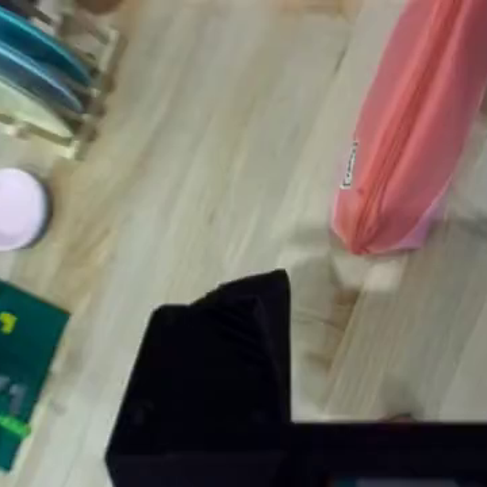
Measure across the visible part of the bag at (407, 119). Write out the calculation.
Actual span ~ 7.9 cm
Edge pixels: (364, 102), (464, 141)
Apparent span = sqrt((464 - 364)**2 + (141 - 102)**2) = 107 px
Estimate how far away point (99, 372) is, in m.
0.451
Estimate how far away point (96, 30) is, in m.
0.464
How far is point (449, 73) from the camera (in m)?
0.324
